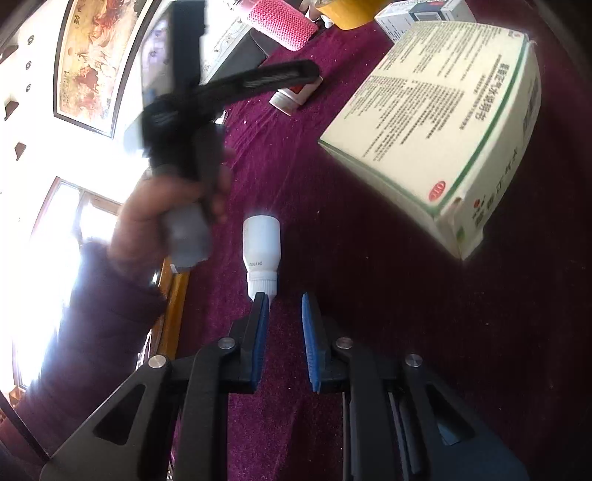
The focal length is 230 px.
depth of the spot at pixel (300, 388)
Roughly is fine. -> 11 centimeters
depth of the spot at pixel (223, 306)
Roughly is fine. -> 21 centimeters
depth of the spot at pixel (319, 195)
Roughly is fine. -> 15 centimeters
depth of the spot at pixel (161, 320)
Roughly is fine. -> 28 centimeters
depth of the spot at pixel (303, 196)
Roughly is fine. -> 17 centimeters
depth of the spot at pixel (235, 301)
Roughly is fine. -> 19 centimeters
